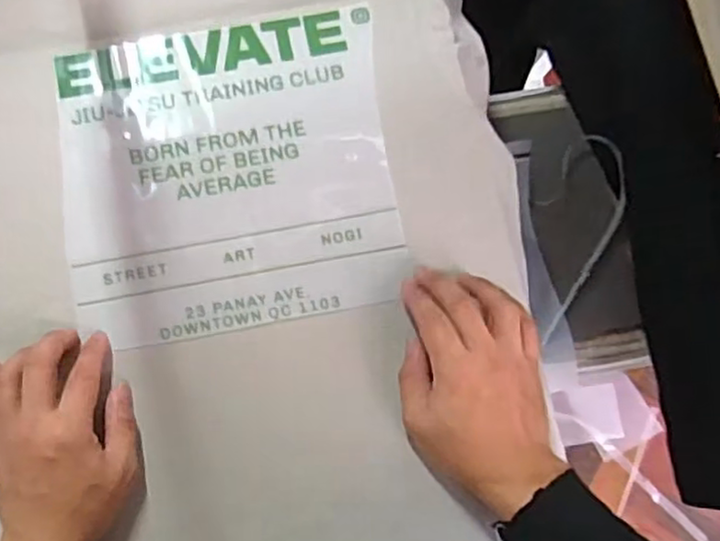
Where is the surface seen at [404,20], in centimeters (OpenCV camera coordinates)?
(3.2, -20.0, 56.3)

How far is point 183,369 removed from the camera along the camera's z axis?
1.493ft

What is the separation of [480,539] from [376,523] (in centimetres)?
7.4

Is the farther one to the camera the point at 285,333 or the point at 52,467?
the point at 285,333

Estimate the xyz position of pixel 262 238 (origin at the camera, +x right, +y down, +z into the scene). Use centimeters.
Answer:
(-7.5, -2.4, 50.0)

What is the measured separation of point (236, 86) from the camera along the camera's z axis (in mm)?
530

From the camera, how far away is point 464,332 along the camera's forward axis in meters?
0.461

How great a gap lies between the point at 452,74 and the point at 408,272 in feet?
0.557

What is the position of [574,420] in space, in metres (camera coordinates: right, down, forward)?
(0.434, 0.314, 1.444)

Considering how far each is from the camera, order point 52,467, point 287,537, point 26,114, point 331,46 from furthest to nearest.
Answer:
point 331,46 > point 26,114 > point 287,537 > point 52,467

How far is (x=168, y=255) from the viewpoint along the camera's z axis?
19.02 inches

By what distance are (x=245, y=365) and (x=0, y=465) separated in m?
0.178

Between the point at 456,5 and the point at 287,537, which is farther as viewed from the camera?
the point at 456,5

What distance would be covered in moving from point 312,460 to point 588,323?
1.001 ft

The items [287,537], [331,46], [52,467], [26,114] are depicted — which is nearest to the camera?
[52,467]

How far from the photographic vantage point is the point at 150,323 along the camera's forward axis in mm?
465

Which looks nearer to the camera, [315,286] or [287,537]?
[287,537]

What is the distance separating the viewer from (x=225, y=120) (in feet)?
1.710

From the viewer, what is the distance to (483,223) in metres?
0.528

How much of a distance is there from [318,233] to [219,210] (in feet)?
0.256

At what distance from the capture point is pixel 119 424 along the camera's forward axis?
42.5 centimetres

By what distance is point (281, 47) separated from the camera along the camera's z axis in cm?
54.3

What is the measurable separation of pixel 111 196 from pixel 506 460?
337 mm
